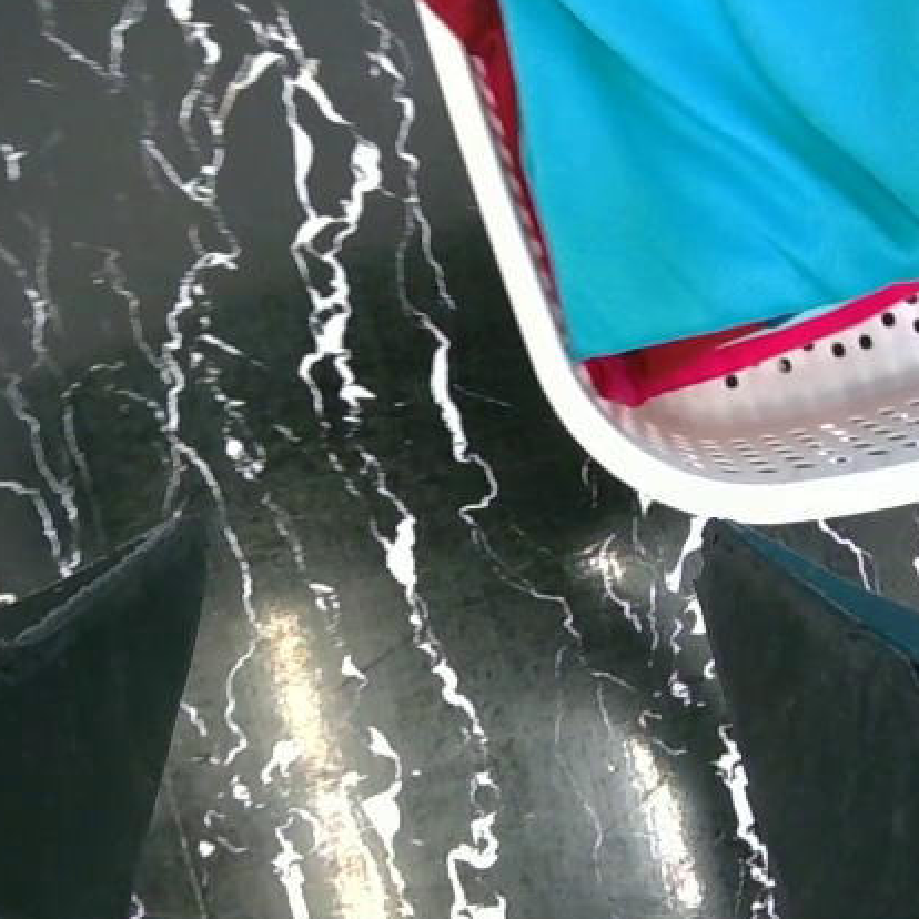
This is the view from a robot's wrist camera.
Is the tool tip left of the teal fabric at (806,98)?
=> Yes
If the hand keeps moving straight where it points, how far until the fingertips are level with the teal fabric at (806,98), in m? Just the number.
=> 0.136
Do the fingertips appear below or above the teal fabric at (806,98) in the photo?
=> Below
